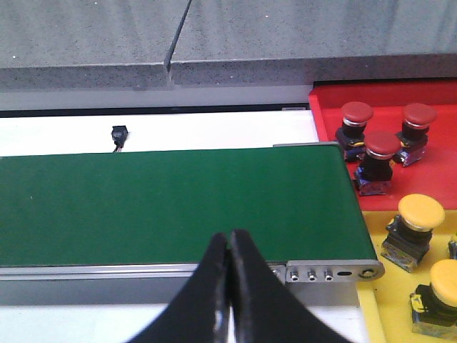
If the grey speckled slab located at [235, 42] and the small red button located at [355, 111] swapped places, on which side of the small red button located at [355, 111] would the grey speckled slab located at [235, 42] then be in the image, left or right?
Answer:
right
To push the small red button located at [355, 111] aside, should the gripper travel along the right or left part of the frame?
Answer:
right
Sweeping your gaze up the frame from its lower edge, which would you notice first, the small red button located at [355, 111] or the grey speckled slab located at [235, 42]?
Answer:
the small red button
